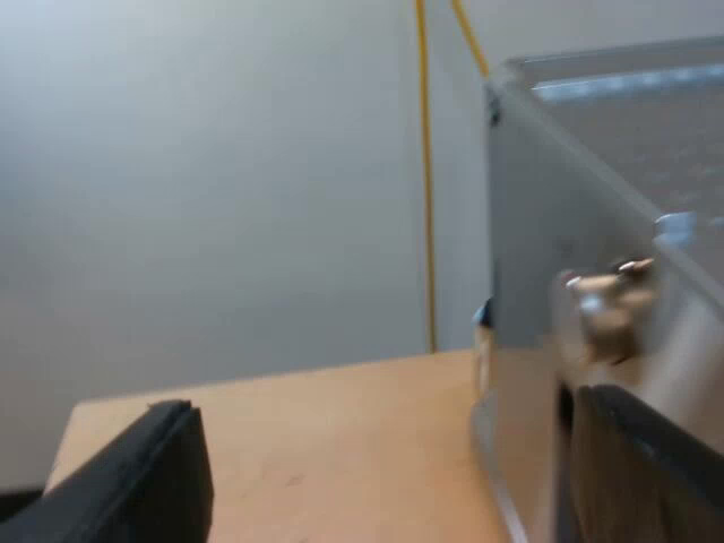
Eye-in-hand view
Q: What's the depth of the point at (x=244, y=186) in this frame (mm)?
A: 1104
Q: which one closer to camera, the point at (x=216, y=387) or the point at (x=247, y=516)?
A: point at (x=247, y=516)
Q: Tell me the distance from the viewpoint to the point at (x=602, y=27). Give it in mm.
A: 1000
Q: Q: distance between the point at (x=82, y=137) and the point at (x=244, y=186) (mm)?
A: 249
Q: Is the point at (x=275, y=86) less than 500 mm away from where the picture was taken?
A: No.
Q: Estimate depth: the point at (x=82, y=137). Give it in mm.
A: 1044
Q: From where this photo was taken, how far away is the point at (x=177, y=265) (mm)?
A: 1175
